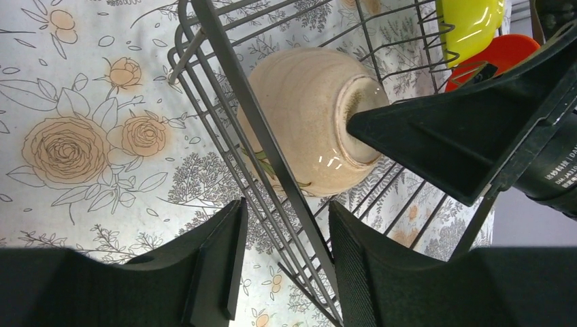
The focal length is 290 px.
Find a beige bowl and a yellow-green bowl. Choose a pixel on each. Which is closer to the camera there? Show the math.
Beige bowl: pixel (315, 86), depth: about 16.7 cm
Yellow-green bowl: pixel (473, 15), depth: about 27.3 cm
Comparison: 16.7 < 27.3
Closer to the camera: beige bowl
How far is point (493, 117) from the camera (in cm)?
15.1
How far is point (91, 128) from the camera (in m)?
0.171
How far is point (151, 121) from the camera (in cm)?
19.1
